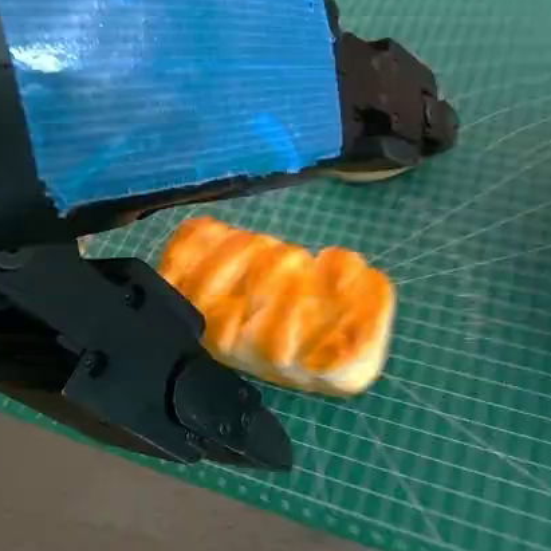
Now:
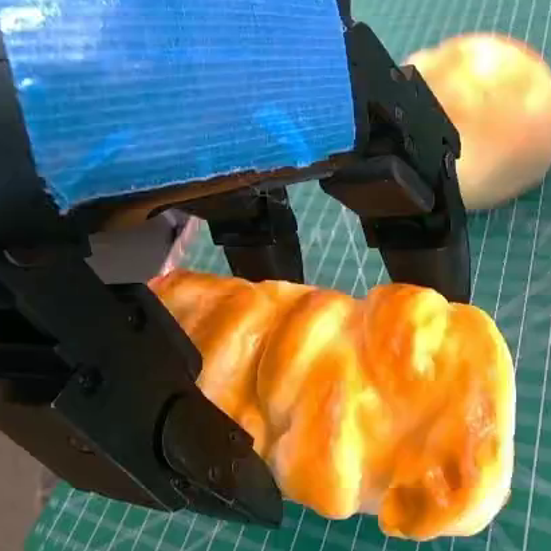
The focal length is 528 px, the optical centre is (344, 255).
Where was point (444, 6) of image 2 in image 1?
out of view
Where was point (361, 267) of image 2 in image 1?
[276, 215]
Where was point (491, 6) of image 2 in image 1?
[405, 8]
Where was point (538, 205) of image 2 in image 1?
[411, 186]
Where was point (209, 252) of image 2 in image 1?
hidden
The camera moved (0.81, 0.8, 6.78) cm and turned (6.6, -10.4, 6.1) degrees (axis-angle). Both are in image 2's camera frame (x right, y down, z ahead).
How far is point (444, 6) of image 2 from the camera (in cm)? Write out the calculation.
In image 1: out of view, so can't triangulate
Depth by eye ≈ 32.4 cm
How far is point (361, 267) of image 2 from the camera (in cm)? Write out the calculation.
In image 1: (276, 215)
Lens distortion: small
Corrected for the turn = (276, 215) rotated by (-6.6, 10.4, -6.1) degrees = (372, 278)
Parallax in x = 372 − 361 = 11 px
Pixels from centre = 372 − 344 = 28 px
Depth = (focal length × move right − pixels from centre × move ahead) / parallax = (528 × 0.81 − 28 × 6.78) / 11 = (427.68 − 189.84) / 11 = 237.84 / 11 = 21.6 cm
